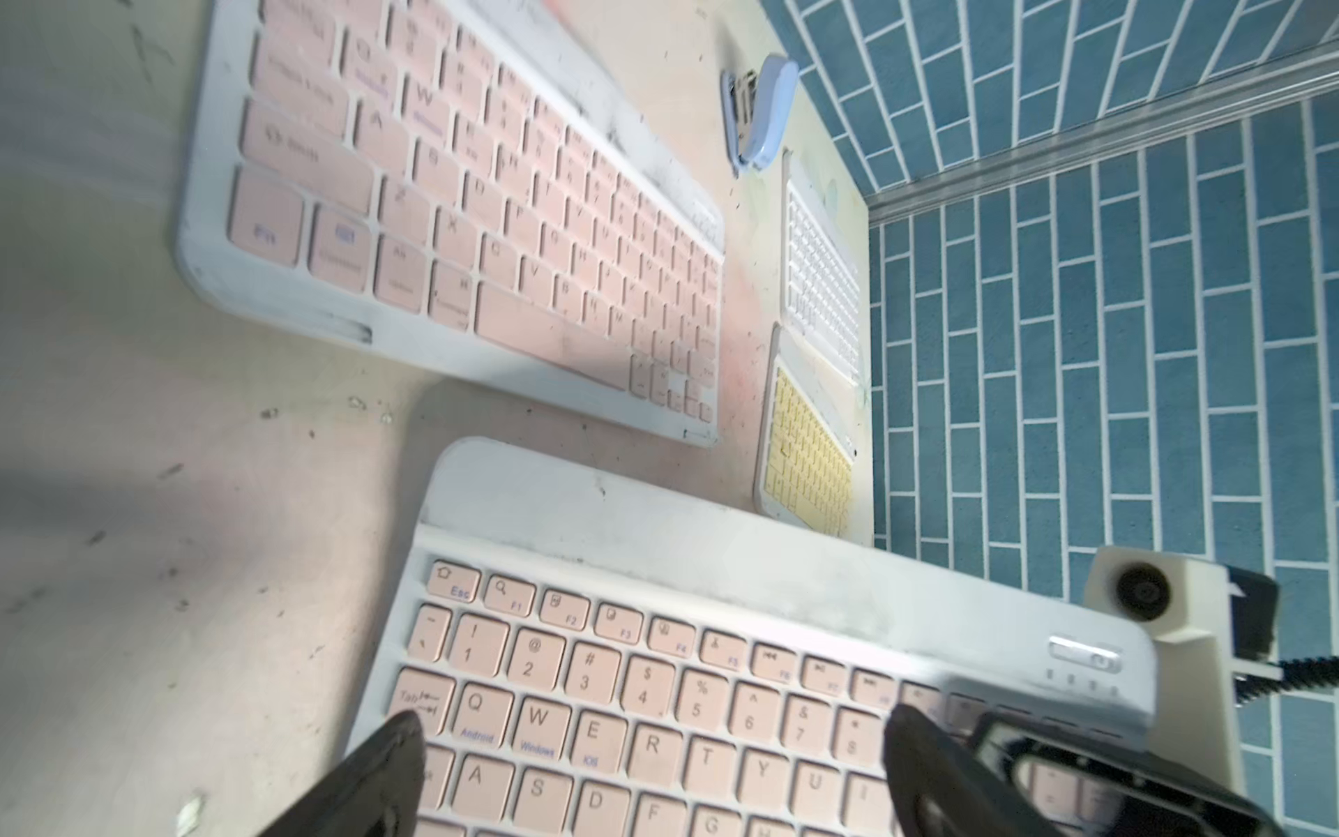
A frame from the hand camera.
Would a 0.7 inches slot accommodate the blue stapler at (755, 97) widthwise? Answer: No.
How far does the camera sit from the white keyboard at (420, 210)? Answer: 5.8 inches.
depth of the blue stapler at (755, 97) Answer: 12.2 inches.
